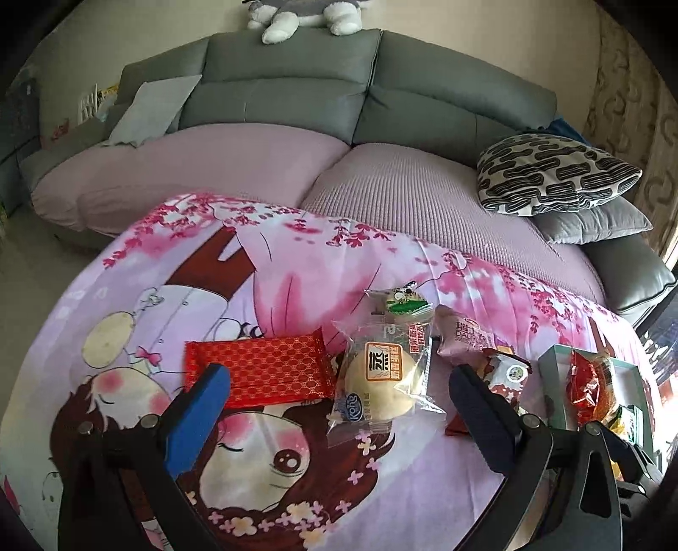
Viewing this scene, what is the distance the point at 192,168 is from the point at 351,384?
0.578 metres

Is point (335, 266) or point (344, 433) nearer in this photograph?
point (344, 433)

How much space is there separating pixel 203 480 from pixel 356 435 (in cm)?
12.1

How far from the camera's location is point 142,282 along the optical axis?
0.726 feet

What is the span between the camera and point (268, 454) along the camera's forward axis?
0.155 metres

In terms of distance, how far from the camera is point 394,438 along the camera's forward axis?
17.5 cm

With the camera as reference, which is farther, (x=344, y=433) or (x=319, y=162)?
(x=319, y=162)

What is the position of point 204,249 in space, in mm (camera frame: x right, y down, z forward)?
(-153, -49, 270)

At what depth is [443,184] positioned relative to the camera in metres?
0.506

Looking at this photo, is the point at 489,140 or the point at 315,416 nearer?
the point at 315,416

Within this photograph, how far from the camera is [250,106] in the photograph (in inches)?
29.30

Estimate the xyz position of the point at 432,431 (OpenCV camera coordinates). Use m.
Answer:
(0.076, 0.113, 0.179)

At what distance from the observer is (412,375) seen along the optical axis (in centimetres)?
16.6

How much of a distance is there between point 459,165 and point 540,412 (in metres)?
0.732

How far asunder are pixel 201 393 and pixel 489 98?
109.5cm

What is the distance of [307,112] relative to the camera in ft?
2.462

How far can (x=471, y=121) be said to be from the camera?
0.676 m

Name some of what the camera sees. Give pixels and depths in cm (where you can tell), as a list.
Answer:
- clear-wrapped bun (386, 382)
- grey sofa (293, 85): 72.2 cm
- pink cartoon-printed cloth (297, 263): 28.3 cm
- flat red wrapper (263, 369): 18.9 cm
